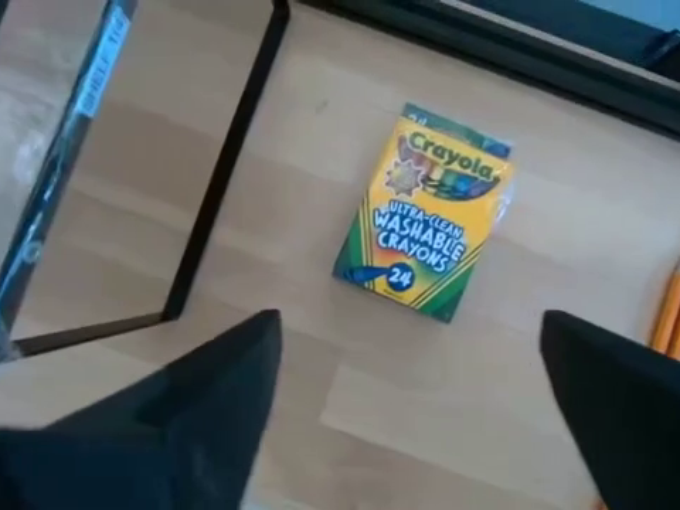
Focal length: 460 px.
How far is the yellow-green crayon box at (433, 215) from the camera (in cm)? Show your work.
Actual size: about 7.2 cm
Edge pixels: (369, 187), (486, 238)
Size in pixels = sqrt((486 - 369)^2 + (238 - 187)^2) = 128 px
Distance from the camera = focal length * actual size / size in pixels = 460 * 7.2 / 128 = 25.9 cm
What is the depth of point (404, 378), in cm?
27.9
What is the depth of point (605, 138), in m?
0.290
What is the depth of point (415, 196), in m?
0.258
